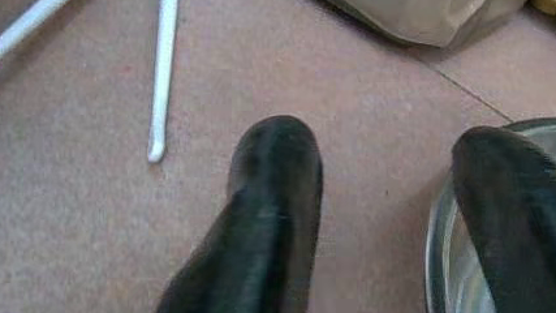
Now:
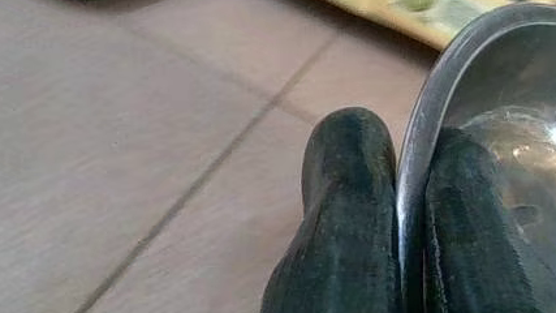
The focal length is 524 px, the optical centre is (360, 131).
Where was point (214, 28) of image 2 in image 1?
[522, 80]
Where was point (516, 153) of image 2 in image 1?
out of view
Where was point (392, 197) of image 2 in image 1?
on the gripper
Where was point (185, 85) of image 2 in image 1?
hidden
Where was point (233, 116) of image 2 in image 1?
hidden
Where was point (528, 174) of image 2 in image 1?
out of view
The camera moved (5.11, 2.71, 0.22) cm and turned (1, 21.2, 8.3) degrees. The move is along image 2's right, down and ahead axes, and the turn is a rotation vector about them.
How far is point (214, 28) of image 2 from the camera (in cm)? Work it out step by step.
In image 1: (522, 80)
Lens distortion: small
Without the rotation = (522, 80) rotated by (-1, -21.2, -8.3) degrees = (316, 83)
Shift in x = 316 − 214 = 102 px
Pixels from centre = 316 − 360 = -44 px
Depth = (focal length × move right − pixels from centre × move ahead) ÷ shift = (524 × 5.11 − (-44) × 0.22) ÷ 102 = (2677.64 − (-9.68)) ÷ 102 = 2687.32 ÷ 102 = 26.3 cm
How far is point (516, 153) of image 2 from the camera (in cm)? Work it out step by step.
In image 1: out of view, so can't triangulate
Depth ≈ 17.2 cm
